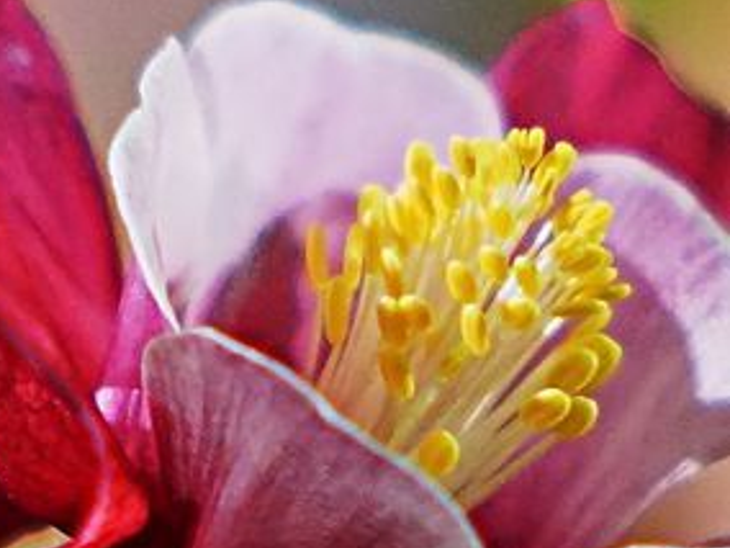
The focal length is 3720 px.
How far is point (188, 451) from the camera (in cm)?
22.0
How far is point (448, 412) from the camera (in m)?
0.243
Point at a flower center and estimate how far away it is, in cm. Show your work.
Pixel: (471, 310)
Edges: (433, 477), (512, 127)
Size in the image = √((512 - 433)² + (477 - 127)²) = 359 px
Physical size ≈ 2.3 cm
Distance = focal length × physical size / size in the image = 3720 × 2.3 / 359 = 23.8 cm
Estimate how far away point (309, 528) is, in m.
0.218
